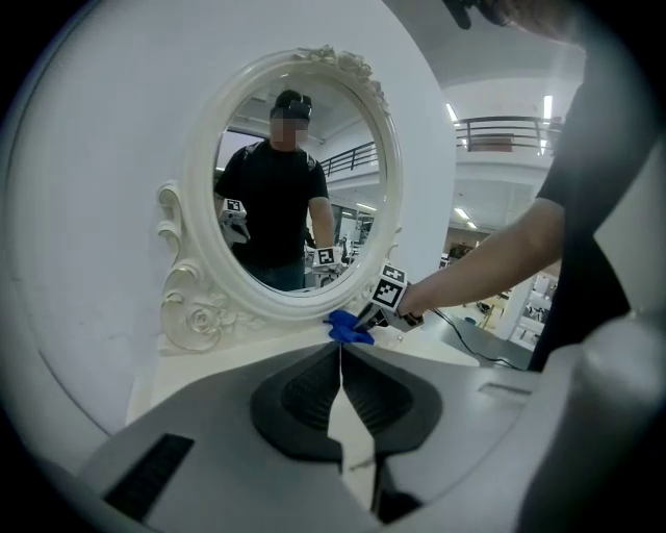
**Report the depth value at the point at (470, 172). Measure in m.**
Close to 1.952 meters.

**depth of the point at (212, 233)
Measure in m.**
Approximately 0.218 meters.

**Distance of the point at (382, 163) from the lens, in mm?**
Depth: 441 millimeters.

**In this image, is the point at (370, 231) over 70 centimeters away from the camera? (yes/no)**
no

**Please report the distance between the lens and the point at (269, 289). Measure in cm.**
33.1 centimeters.

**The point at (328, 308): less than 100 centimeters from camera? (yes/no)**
yes

